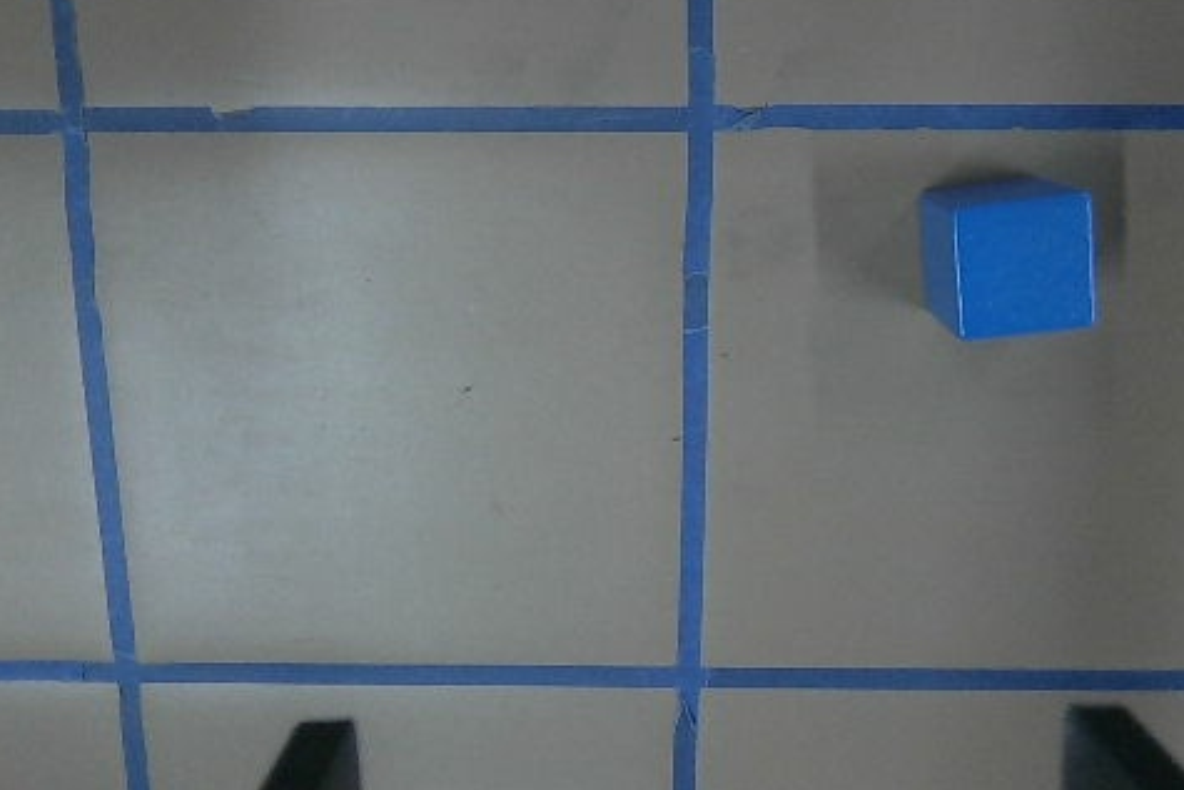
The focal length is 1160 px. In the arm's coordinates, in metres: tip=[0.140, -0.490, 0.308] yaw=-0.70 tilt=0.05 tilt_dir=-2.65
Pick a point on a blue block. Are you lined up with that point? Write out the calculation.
Blue block: at (1008, 245)
Going straight down, the gripper lands at: (663, 341)
Gap right in the image ≈ 0.122 m
Gap up in the image ≈ 0.041 m
Image right, in the arm's axes = (cos(yaw), sin(yaw)) = (cos(-0.70), sin(-0.70)) = (0.765, -0.644)
Image up, in the arm's axes = (-sin(yaw), cos(yaw)) = (0.644, 0.765)
Move = gap right × image right + gap up × image up = 0.122 × (0.765, -0.644) + 0.041 × (0.644, 0.765) = (0.120, -0.047) m
Goal = tip + move = (0.140, -0.490) + (0.120, -0.047) = (0.260, -0.537) m
Distance to move = √(0.120² + (-0.047)²) = 0.129 m
Lined up (within 0.02 m)? 0.129 ≥ 0.02, so no
